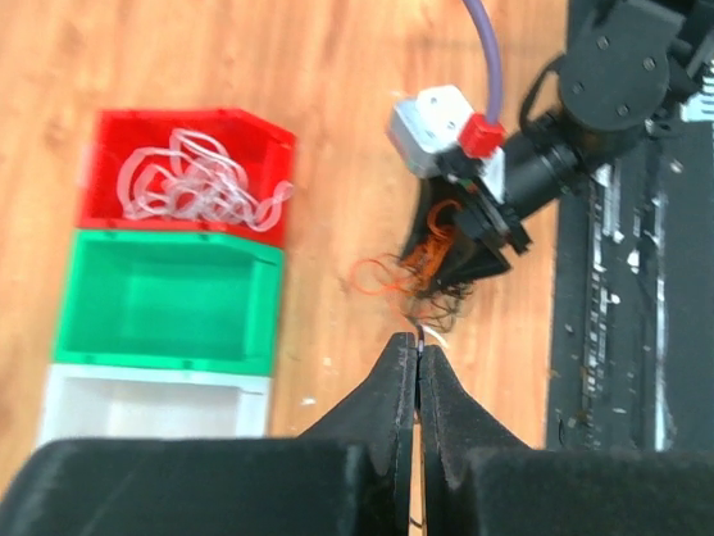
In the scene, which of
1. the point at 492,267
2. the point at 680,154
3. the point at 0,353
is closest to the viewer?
the point at 492,267

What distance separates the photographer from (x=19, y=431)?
583mm

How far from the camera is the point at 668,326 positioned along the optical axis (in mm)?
490

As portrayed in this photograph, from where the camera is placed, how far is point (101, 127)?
55.6cm

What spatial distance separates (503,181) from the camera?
14.19 inches

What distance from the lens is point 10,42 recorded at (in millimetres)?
697

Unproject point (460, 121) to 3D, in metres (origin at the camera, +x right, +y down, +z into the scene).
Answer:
(0.060, -0.084, 0.313)

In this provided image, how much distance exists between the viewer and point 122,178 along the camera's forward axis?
578 millimetres

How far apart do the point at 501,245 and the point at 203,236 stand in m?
0.275

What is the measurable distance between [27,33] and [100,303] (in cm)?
36.8

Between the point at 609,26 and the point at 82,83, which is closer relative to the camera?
the point at 609,26

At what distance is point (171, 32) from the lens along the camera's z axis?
2.179 feet

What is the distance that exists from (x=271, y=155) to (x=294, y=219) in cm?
6.9

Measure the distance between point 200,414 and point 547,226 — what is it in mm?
388

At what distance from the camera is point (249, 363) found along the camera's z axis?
0.506 m

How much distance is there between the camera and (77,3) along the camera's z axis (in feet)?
2.280

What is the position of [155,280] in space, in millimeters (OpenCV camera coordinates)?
(-204, 13, 593)

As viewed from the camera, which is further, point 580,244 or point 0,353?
point 0,353

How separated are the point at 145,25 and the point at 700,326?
0.683 m

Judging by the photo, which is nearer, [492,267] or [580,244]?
[492,267]

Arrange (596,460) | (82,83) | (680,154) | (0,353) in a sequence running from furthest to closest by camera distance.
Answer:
(82,83)
(0,353)
(680,154)
(596,460)

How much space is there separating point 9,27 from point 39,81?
3.38 inches

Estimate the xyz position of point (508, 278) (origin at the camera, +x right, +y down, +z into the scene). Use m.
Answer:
(0.149, 0.011, 0.531)
